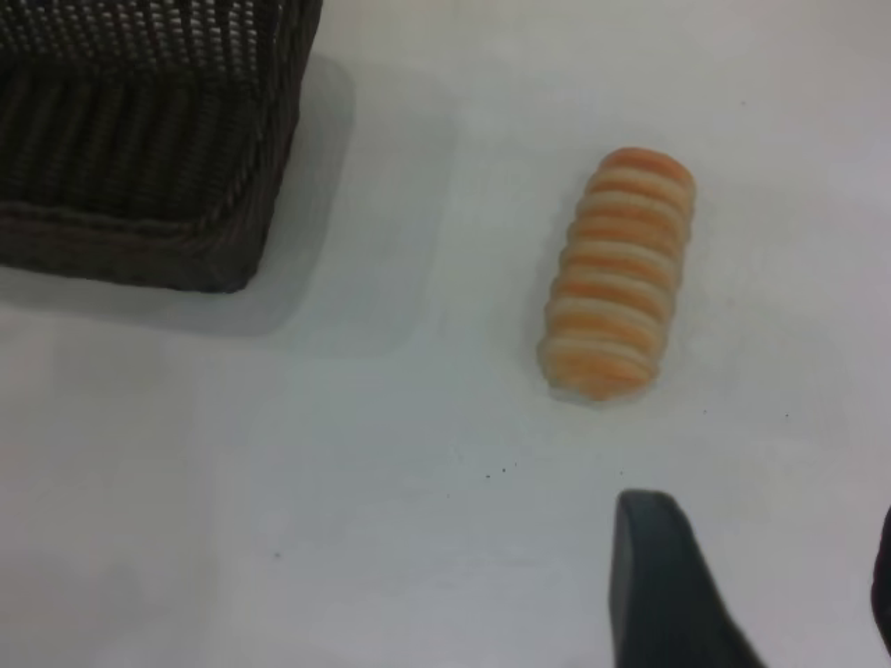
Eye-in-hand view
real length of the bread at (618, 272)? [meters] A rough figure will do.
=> 0.14 m
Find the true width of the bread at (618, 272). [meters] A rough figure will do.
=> 0.06 m
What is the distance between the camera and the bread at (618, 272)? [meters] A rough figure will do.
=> 0.44 m
